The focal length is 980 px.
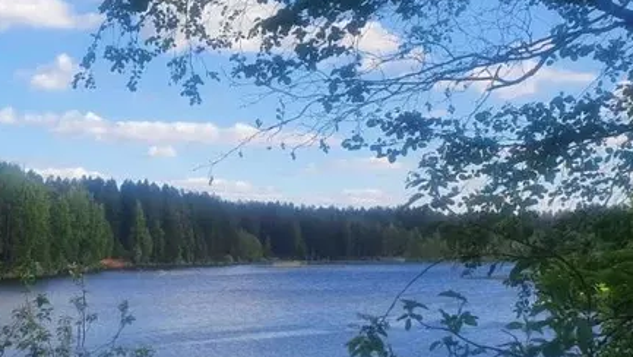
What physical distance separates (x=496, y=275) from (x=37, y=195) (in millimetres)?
6768

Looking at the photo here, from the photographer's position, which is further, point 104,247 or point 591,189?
point 104,247

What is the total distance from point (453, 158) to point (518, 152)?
0.35 meters

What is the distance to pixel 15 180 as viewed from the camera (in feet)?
27.7

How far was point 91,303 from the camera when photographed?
507 centimetres

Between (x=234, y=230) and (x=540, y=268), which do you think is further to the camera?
(x=234, y=230)

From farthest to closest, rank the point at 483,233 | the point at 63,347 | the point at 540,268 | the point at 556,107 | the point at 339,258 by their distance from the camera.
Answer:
the point at 339,258 → the point at 556,107 → the point at 63,347 → the point at 483,233 → the point at 540,268

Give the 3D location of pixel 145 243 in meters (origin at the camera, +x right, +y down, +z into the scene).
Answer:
(-3.66, 1.39, 20.74)

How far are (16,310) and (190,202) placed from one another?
20.8 metres

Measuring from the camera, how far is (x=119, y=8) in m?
5.10

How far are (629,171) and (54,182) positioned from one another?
1085 centimetres

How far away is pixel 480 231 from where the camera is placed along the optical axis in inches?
133

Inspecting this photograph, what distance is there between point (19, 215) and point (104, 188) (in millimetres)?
16212

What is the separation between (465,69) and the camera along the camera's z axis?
5.52 m

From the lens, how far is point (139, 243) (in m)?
20.7

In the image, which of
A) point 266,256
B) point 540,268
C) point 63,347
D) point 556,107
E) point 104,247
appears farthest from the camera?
point 266,256

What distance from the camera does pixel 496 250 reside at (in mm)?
3084

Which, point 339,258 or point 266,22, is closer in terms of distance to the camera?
point 266,22

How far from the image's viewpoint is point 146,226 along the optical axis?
23.5 m

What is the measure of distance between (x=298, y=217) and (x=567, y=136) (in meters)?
22.3

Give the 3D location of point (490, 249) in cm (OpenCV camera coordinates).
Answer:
(54, 23, 323)

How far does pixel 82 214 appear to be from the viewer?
473 inches

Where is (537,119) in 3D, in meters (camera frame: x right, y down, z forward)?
(1.13, -0.31, 5.35)
